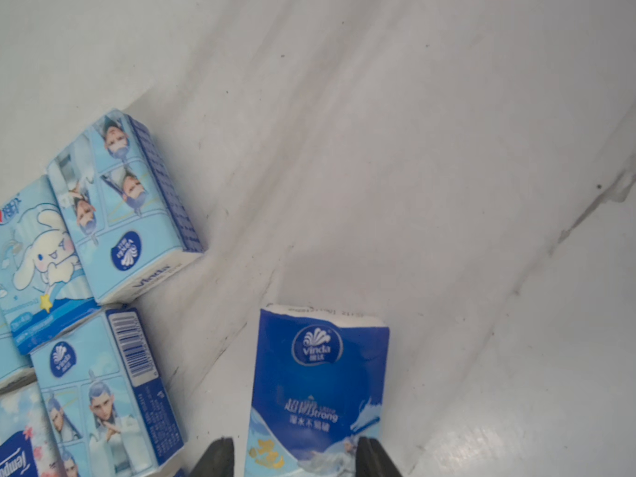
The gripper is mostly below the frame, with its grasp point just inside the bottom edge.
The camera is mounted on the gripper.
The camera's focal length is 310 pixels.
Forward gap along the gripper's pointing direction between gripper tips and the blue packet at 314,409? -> 0.014 m
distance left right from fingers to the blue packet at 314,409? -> 0.007 m to the right
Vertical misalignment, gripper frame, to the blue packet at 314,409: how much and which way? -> 0.003 m up
